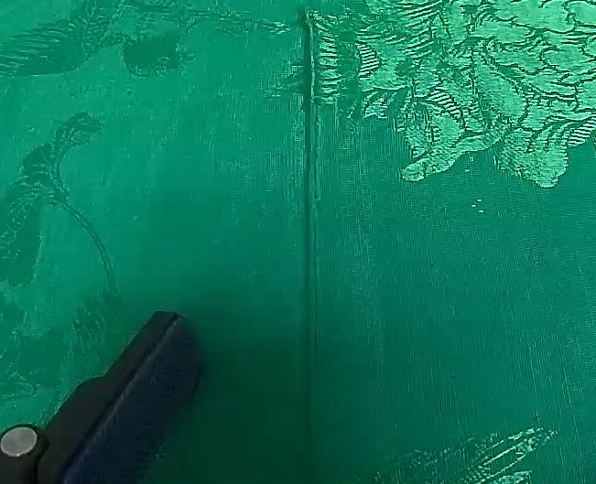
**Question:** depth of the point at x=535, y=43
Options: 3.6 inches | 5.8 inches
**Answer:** 5.8 inches

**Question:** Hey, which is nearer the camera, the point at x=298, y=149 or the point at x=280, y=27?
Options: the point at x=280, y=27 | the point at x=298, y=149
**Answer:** the point at x=298, y=149

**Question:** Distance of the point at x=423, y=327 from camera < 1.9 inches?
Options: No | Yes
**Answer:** No

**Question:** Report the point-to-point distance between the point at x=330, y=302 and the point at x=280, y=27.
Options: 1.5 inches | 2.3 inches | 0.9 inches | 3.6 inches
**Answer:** 3.6 inches

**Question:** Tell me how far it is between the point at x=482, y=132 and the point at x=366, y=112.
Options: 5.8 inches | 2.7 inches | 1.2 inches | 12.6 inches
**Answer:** 1.2 inches

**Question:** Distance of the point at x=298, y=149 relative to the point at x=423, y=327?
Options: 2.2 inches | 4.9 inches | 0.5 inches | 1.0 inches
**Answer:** 2.2 inches

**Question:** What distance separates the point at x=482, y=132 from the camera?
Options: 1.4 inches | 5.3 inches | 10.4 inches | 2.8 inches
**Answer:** 5.3 inches

